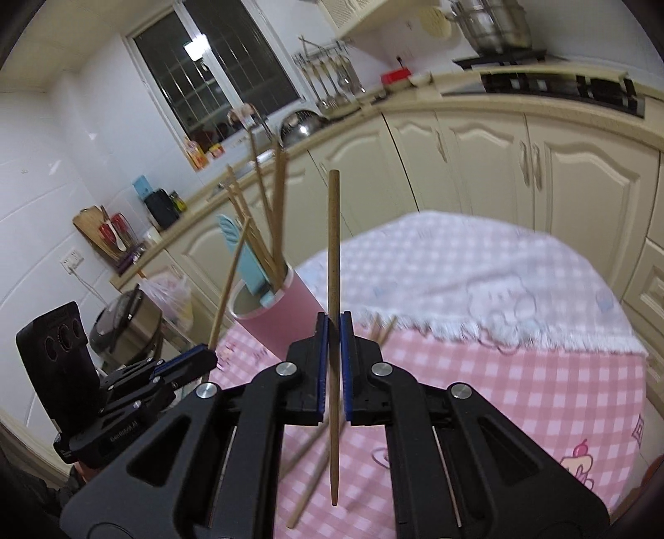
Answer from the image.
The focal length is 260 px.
- the surface at [238, 116]-the surface at [440, 95] closer to camera: the surface at [440, 95]
- the surface at [195, 227]-the surface at [152, 186] closer to camera: the surface at [195, 227]
- the surface at [415, 431]-the surface at [338, 54] closer to camera: the surface at [415, 431]
- the surface at [417, 85] depth from viewpoint: 1.3 metres
